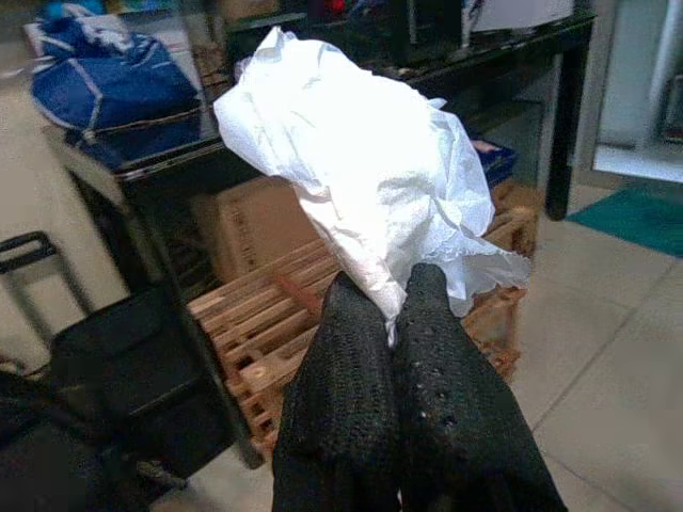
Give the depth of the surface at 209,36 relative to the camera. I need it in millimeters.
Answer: 1242 mm
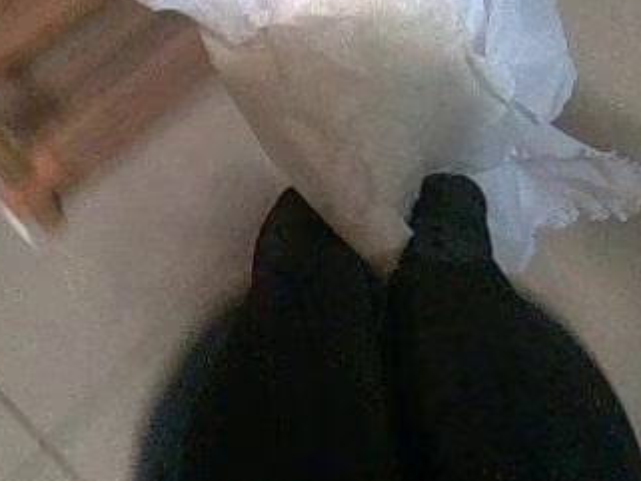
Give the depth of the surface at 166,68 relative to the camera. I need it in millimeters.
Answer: 699 mm
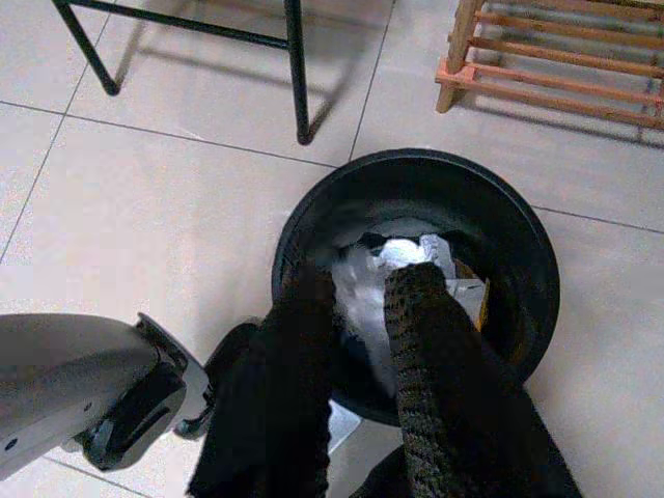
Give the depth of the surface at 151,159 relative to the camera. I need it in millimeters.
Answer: 724 mm
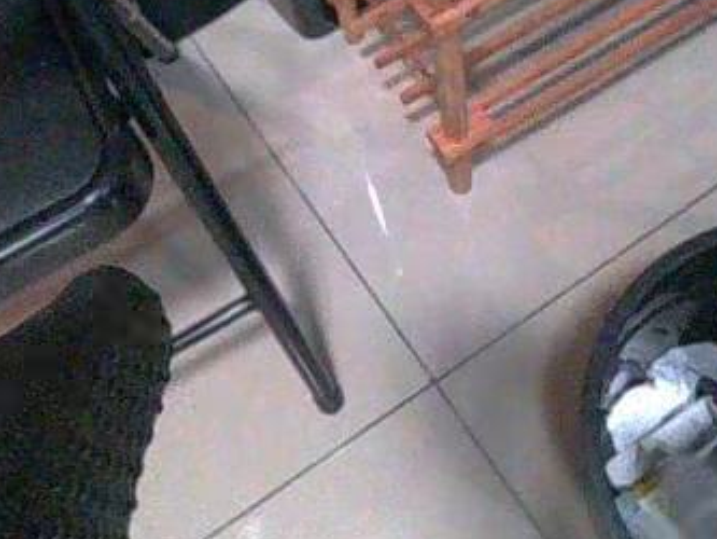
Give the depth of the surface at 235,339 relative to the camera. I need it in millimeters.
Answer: 779 mm
